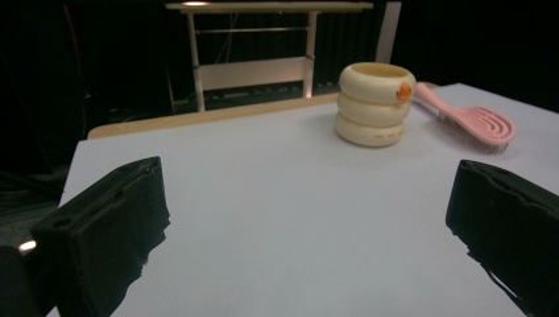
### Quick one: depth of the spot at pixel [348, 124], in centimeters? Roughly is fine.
Around 41 centimeters.

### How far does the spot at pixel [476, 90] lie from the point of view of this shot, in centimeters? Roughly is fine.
Close to 66 centimeters.

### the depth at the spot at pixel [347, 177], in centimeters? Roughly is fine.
Roughly 35 centimeters from the viewpoint.

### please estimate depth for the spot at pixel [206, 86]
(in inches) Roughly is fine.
Roughly 70 inches from the viewpoint.

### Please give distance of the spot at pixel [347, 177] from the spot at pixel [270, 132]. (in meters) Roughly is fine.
About 0.15 meters, straight-line.

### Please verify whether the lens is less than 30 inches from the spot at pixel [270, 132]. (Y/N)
Y

